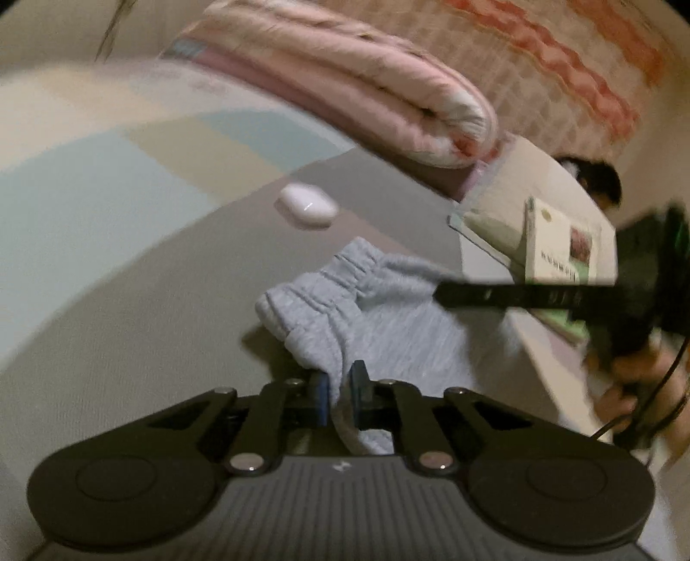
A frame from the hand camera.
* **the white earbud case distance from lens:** 27.4 centimetres.
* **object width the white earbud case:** 5.6 centimetres.
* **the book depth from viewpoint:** 47.5 centimetres.
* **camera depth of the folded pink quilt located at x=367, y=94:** 58.3 centimetres.
